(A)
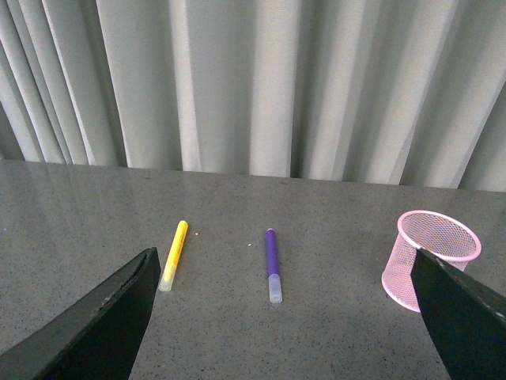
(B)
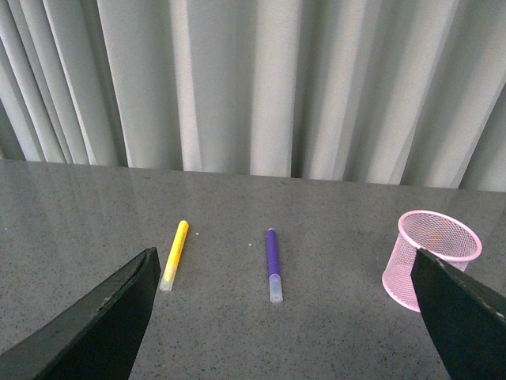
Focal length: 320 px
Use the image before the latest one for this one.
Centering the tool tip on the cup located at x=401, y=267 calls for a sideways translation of 17.3 centimeters to the right.
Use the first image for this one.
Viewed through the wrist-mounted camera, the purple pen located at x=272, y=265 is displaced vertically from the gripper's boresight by 23.0 centimeters down.
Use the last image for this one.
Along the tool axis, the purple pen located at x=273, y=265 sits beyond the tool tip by 24.8 centimeters.
